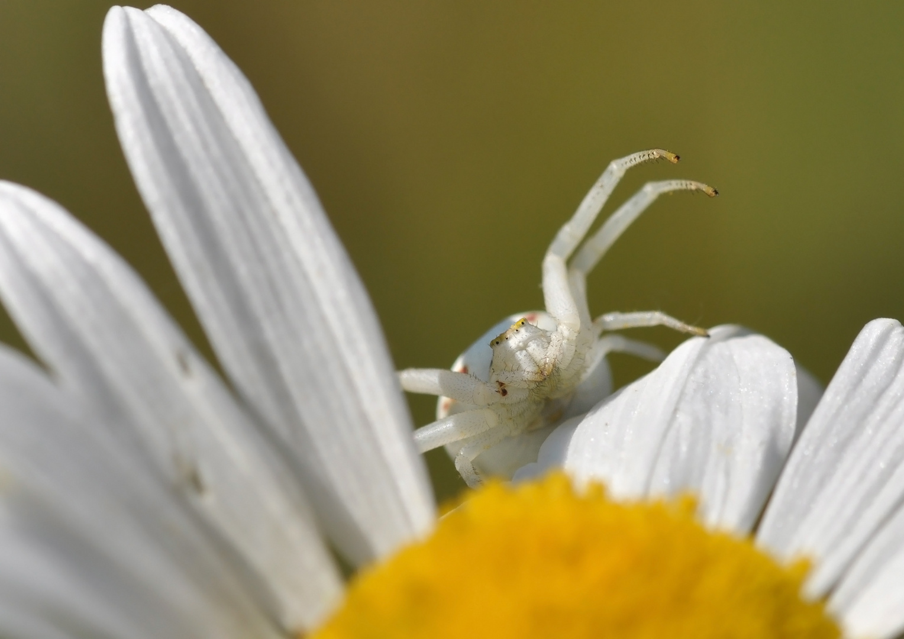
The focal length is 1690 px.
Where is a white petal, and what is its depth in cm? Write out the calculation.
Position in the image: (265, 277)
Opposite edges: (130, 10), (402, 539)
Span in pixels = √((402 - 130)² + (539 - 10)²) = 595 px
Real span ≈ 1.5 cm
Depth = focal length × real span / span in pixels = 1690 × 1.5 / 595 = 4.3 cm
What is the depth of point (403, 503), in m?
0.043
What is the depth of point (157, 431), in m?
0.040
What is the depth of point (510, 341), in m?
0.056
